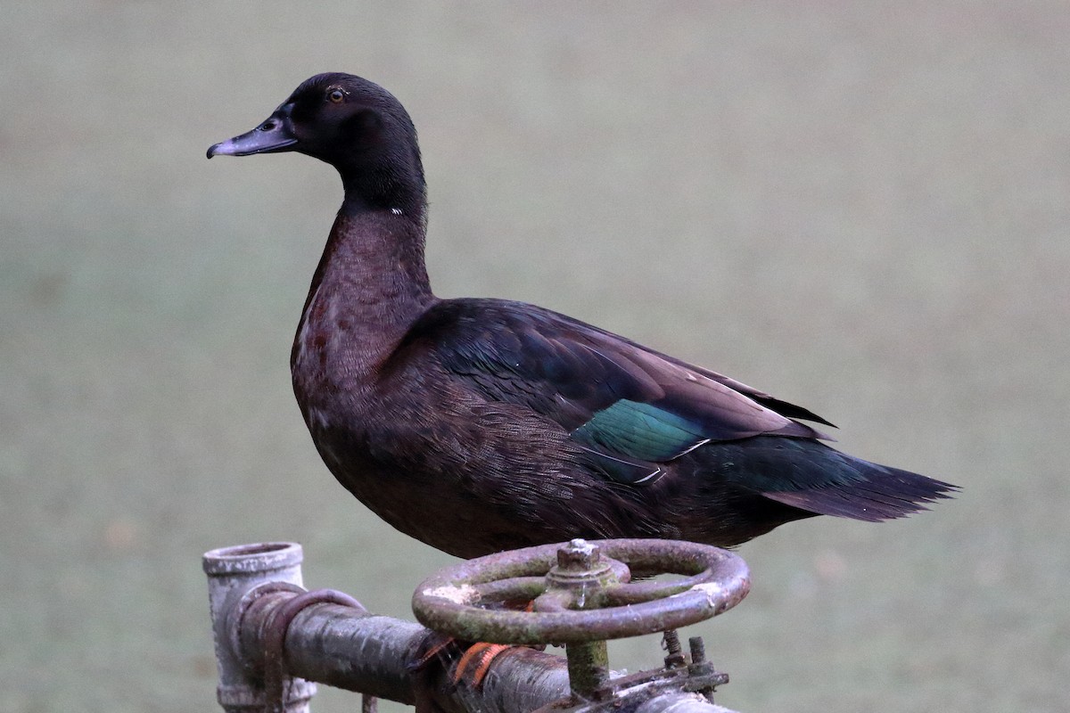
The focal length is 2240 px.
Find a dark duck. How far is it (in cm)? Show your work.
Location: (523, 384)
Endpoints: (208, 154), (893, 518)
Apparent span = sqrt((893 - 208)**2 + (518 - 154)**2) = 776 px
Real span ~ 52.4 cm
Distance from the camera = focal length * real span / apparent span = 2240 * 52.4 / 776 = 151.3 cm
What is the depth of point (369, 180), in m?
1.66
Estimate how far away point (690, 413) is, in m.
1.53
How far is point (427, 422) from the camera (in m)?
1.48
